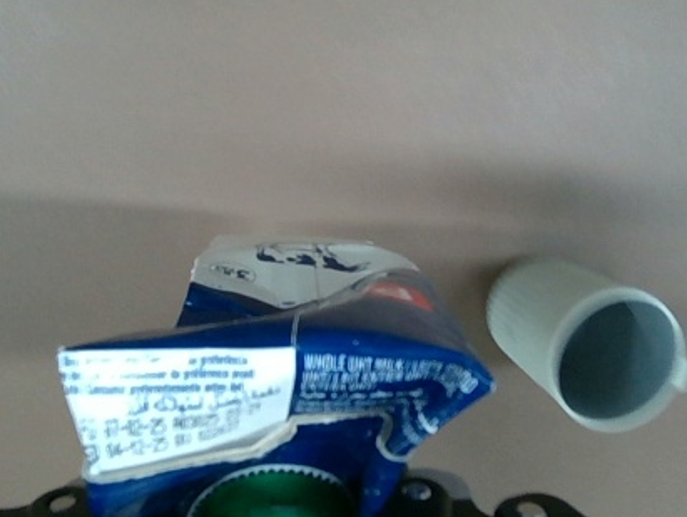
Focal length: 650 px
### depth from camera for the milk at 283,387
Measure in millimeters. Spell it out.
one hundred five millimetres

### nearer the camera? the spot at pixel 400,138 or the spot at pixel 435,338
the spot at pixel 435,338

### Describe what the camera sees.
A crumpled blue and white carton with printed text and a white date panel is in front of the camera, with a green cap at the bottom edge. To its right, a white mug has its open end toward the camera. Both are against a plain beige surface, and dark parts show along the bottom edge.

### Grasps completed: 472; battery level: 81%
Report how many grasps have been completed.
472 grasps

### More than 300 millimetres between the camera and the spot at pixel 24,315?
yes

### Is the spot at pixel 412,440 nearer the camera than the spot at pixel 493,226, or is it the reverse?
the spot at pixel 412,440

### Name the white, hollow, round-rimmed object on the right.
It is a white mug.

